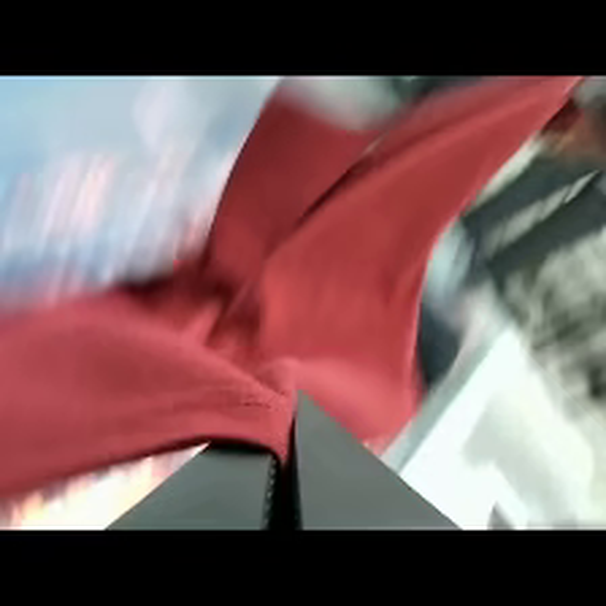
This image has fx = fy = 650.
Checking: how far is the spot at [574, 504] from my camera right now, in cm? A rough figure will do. approximately 108 centimeters
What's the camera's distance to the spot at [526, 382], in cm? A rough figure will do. approximately 120 centimeters
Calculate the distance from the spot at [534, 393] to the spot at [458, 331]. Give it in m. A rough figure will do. approximately 0.22 meters
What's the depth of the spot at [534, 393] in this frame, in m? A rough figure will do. approximately 1.20 meters
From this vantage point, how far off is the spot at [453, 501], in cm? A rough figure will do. approximately 89 centimeters
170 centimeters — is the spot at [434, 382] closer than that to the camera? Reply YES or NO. YES
